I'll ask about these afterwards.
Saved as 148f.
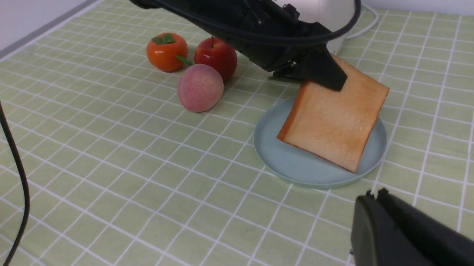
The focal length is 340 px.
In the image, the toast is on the right.
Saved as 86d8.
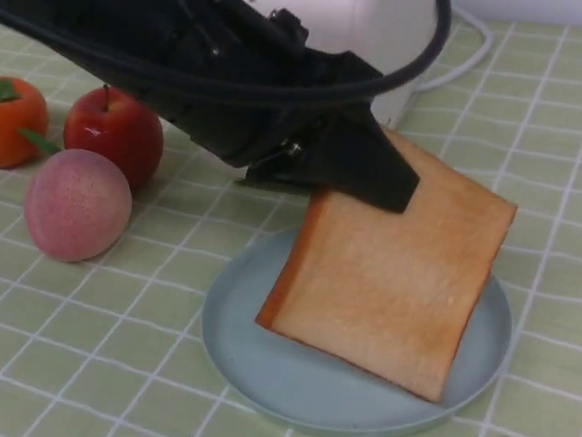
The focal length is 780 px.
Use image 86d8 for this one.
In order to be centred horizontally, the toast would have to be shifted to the left.
